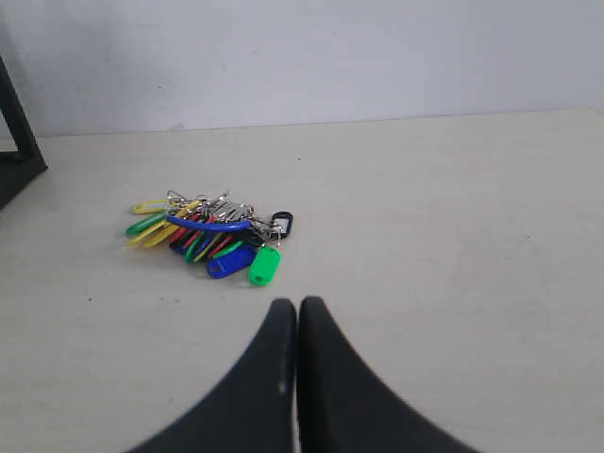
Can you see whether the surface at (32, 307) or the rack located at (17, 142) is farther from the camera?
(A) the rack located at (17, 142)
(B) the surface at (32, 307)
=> A
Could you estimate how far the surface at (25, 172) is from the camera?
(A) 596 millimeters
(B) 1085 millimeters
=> A
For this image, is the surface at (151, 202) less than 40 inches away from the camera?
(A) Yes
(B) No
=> A
